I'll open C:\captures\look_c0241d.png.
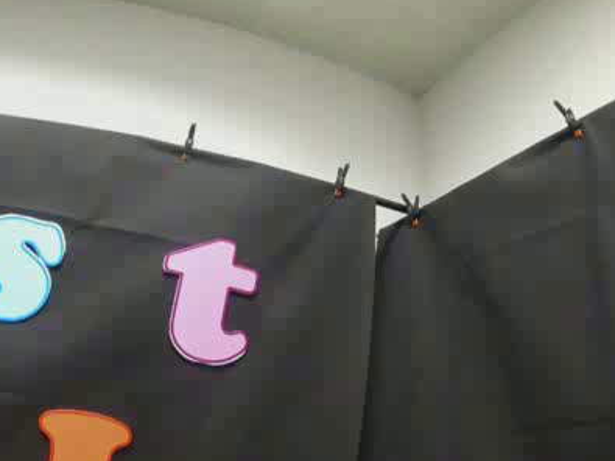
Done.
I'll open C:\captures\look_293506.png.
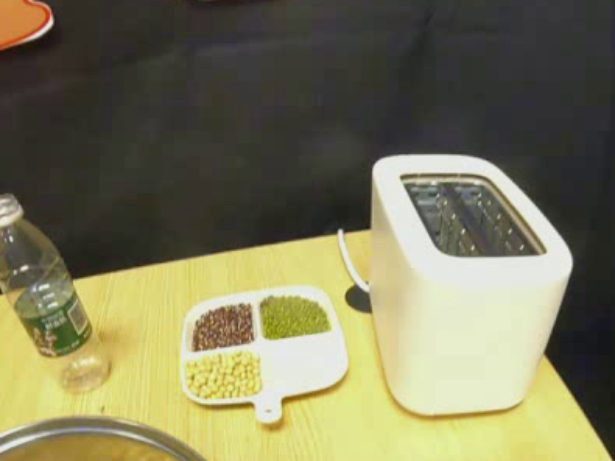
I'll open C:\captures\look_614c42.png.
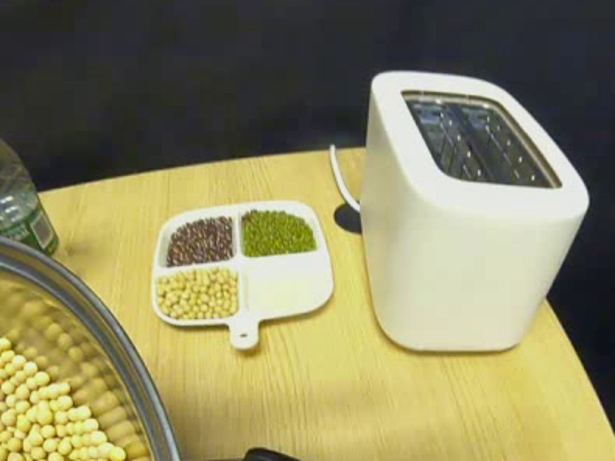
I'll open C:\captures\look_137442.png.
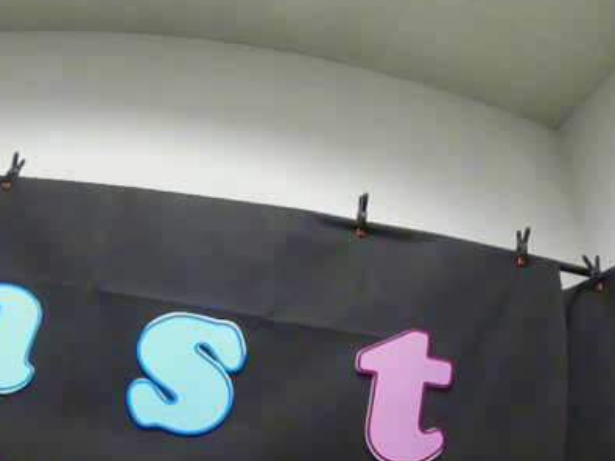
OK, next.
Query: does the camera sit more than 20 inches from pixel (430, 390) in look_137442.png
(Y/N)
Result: Y
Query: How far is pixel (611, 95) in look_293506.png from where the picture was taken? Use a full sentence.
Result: Along the camera's viewing axis, pixel (611, 95) in look_293506.png is 25.8 inches out.
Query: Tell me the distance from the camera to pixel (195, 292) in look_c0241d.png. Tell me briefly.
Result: Pixel (195, 292) in look_c0241d.png sits 35.8 inches from the camera.
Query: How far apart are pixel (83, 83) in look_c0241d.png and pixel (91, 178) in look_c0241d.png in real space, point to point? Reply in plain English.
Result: Straight-line distance, pixel (83, 83) in look_c0241d.png to pixel (91, 178) in look_c0241d.png: 54.8 inches.
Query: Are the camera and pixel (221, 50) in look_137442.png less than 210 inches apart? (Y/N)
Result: Y
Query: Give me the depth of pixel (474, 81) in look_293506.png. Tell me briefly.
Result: The depth of pixel (474, 81) in look_293506.png is 26.7 inches.
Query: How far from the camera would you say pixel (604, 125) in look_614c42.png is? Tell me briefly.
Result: The camera depth at pixel (604, 125) in look_614c42.png is 25.8 inches.
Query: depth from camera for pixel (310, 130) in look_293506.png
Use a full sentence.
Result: In camera coordinates, pixel (310, 130) in look_293506.png has a depth of 28.7 inches.
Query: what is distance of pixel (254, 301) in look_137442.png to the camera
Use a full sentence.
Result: The image puts pixel (254, 301) in look_137442.png at a depth of 31.4 inches.
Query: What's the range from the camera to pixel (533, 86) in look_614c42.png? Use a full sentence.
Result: The distance between the lens and pixel (533, 86) in look_614c42.png is 25.2 inches.
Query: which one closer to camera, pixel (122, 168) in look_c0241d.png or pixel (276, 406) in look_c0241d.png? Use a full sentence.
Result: Weighing pixel (122, 168) in look_c0241d.png against pixel (276, 406) in look_c0241d.png for camera distance, the nearer is pixel (276, 406) in look_c0241d.png.
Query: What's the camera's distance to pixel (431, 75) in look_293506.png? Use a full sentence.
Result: The image puts pixel (431, 75) in look_293506.png at a depth of 26.8 inches.
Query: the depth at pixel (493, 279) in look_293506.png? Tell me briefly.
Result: The camera depth at pixel (493, 279) in look_293506.png is 13.1 inches.
